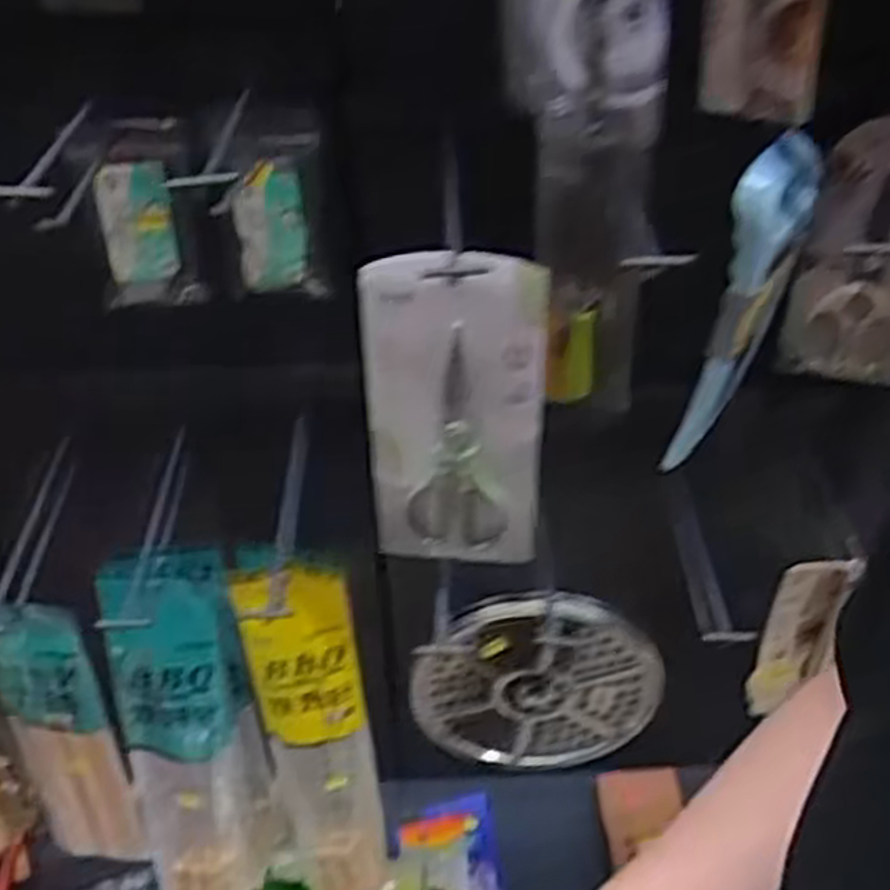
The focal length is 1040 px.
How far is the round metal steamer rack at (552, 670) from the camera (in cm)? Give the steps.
Opposite edges: (409, 680), (664, 680)
Actual size across the view ~ 23.1 cm
Size in the image = 664 - 409 = 255 px
Distance from the camera = focal length * actual size / size in the image = 1040 * 23.1 / 255 = 94.2 cm
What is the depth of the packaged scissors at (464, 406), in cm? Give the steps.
Opposite edges: (452, 251), (452, 560)
Actual size across the view ~ 22.0 cm
Size in the image = 560 - 251 = 309 px
Distance from the camera = focal length * actual size / size in the image = 1040 * 22.0 / 309 = 74.0 cm
